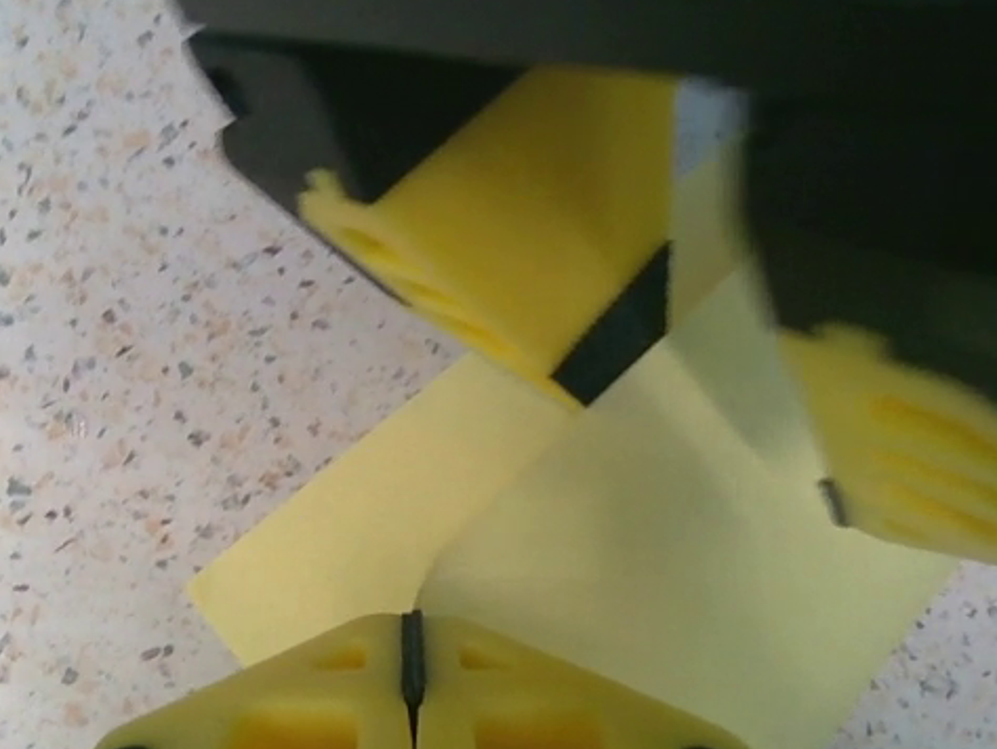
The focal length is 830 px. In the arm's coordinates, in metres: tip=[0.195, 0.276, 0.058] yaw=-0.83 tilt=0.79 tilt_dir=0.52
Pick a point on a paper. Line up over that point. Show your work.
Paper: at (346, 552)
Where the gripper would land: (349, 648)
Error right in the image ≈ -0.001 m
Error up in the image ≈ 0.016 m
Image right, in the arm's axes = (cos(yaw), sin(yaw)) = (cos(-0.83), sin(-0.83)) = (0.675, -0.738)
Image up, in the arm's axes = (-sin(yaw), cos(yaw)) = (0.738, 0.675)
Move = error right × image right + error up × image up = -0.001 × (0.675, -0.738) + 0.016 × (0.738, 0.675) = (0.011, 0.012) m
Target = tip + move = (0.195, 0.276) + (0.011, 0.012) = (0.206, 0.288) m
Distance to move = √(0.011² + 0.012²) = 0.016 m
Lined up before moving (within 0.02 m)? 0.016 < 0.02, so yes
